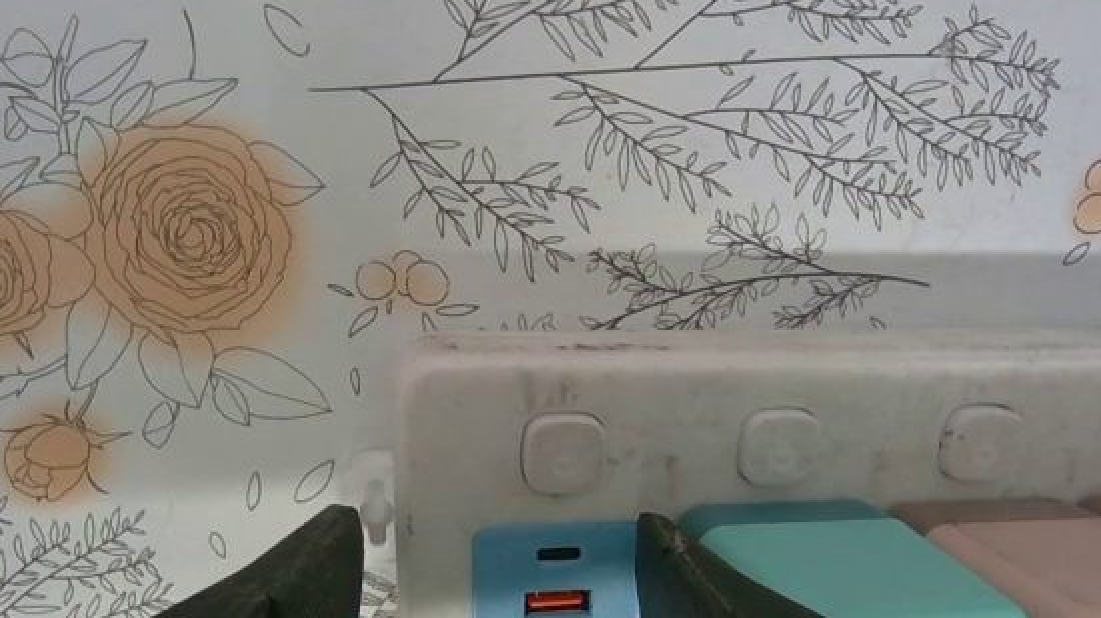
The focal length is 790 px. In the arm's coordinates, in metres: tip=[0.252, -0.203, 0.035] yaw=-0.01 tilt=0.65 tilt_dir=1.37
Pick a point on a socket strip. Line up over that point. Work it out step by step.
Socket strip: at (525, 427)
Where the gripper would land: (495, 526)
Gap right in the picture ≈ 0.005 m
Gap up in the picture ≈ 0.019 m
Picture right, in the arm's axes = (cos(yaw), sin(yaw)) = (cos(-0.01), sin(-0.01)) = (1.000, -0.010)
Picture up, in the arm's axes = (-sin(yaw), cos(yaw)) = (0.010, 1.000)
Move = gap right * picture right + gap up * picture up = 0.005 * (1.000, -0.010) + 0.019 * (0.010, 1.000) = (0.005, 0.019) m
New position = tip + move = (0.252, -0.203) + (0.005, 0.019) = (0.257, -0.184) m
Length of the move = sqrt(0.005^2 + 0.019^2) = 0.01965 m
Lined up before the move (within 0.02 m)? 0.01965 < 0.02, so yes
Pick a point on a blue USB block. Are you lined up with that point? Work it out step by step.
Blue USB block: at (557, 601)
Where the gripper would land: (495, 526)
Gap right in the picture ≈ 0.012 m
Gap up in the picture ≈ -0.017 m
Picture right, in the arm's axes = (cos(yaw), sin(yaw)) = (cos(-0.01), sin(-0.01)) = (1.000, -0.010)
Picture up, in the arm's axes = (-sin(yaw), cos(yaw)) = (0.010, 1.000)
Move = gap right * picture right + gap up * picture up = 0.012 * (1.000, -0.010) + (-0.017) * (0.010, 1.000) = (0.012, -0.017) m
New position = tip + move = (0.252, -0.203) + (0.012, -0.017) = (0.264, -0.220) m
Length of the move = sqrt(0.012^2 + (-0.017)^2) = 0.021 m
Lined up (within 0.02 m)? 0.021 >= 0.02, so no
